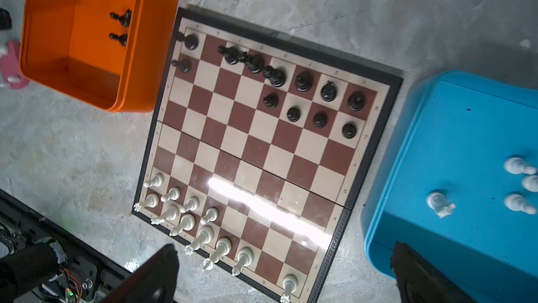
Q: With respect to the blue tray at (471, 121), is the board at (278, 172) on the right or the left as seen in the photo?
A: left
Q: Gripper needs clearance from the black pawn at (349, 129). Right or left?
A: left
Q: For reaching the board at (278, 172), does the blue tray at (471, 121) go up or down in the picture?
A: down
